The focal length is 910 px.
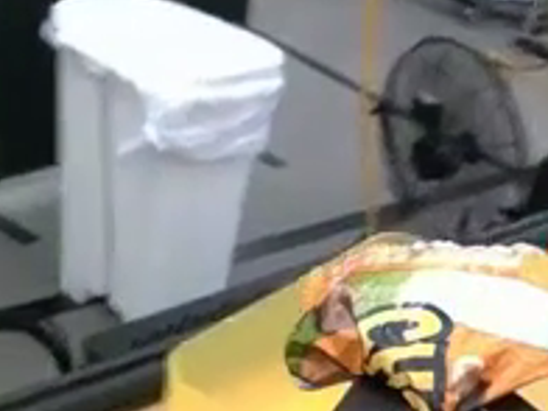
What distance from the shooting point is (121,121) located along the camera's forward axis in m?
1.654

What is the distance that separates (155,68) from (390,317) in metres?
1.495

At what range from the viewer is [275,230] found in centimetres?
237.8

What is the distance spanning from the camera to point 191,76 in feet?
5.135

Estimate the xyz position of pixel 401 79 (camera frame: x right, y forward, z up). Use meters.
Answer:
(0.314, 2.209, 0.305)

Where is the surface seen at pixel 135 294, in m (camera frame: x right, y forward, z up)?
(-0.274, 1.834, -0.181)

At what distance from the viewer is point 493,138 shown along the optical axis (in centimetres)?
197.5

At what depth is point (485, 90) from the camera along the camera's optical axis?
1.987 metres

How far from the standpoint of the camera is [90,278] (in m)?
1.934

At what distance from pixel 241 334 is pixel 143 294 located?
143.2cm

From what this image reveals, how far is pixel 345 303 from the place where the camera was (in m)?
0.112

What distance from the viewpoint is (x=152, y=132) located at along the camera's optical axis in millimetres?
1596

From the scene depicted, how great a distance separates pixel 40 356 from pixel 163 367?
1343 mm

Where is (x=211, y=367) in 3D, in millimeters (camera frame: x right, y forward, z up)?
(-26, 390, -70)

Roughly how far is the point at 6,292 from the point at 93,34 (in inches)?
24.83

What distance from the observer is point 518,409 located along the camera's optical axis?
88mm
